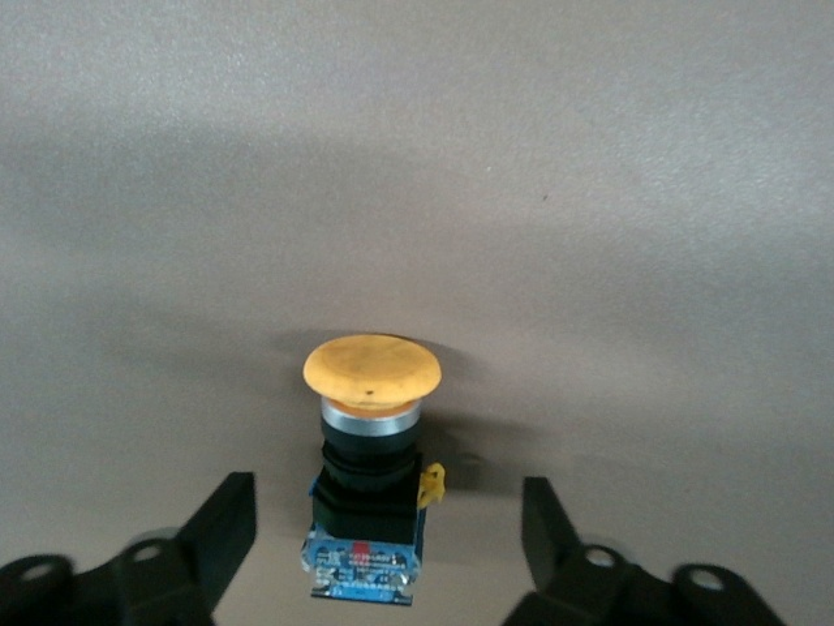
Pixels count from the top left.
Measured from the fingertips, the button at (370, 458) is 0.031 m away.
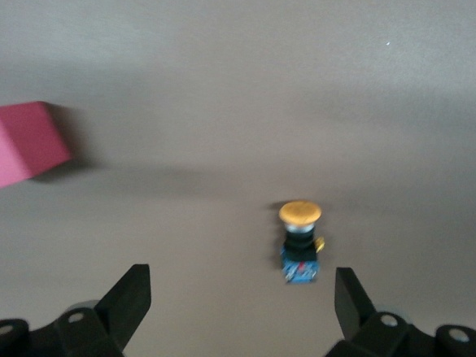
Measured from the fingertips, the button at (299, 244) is 0.151 m away.
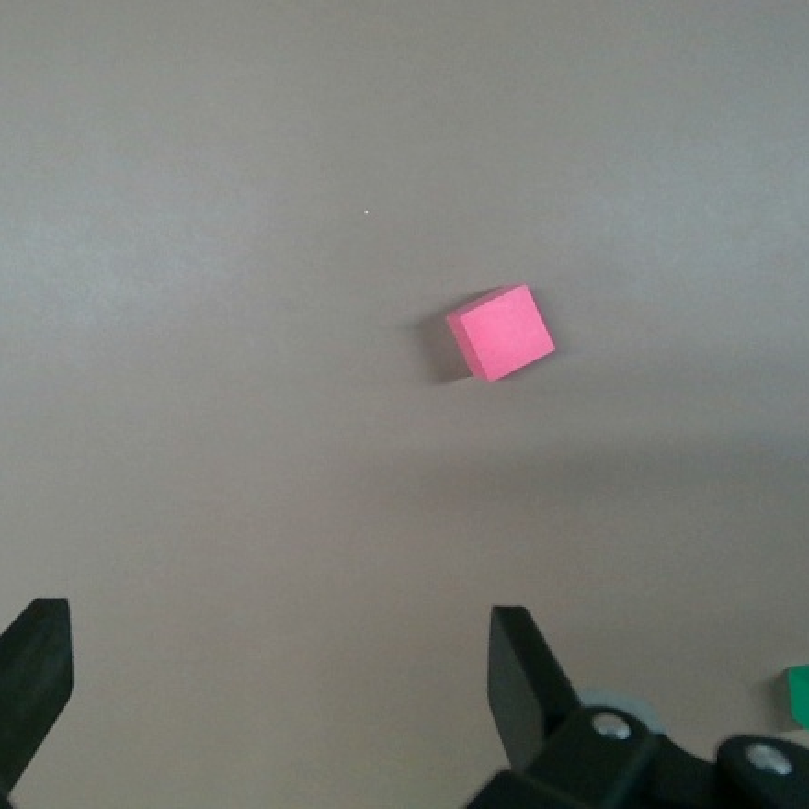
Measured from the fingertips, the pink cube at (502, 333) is 0.442 m away.
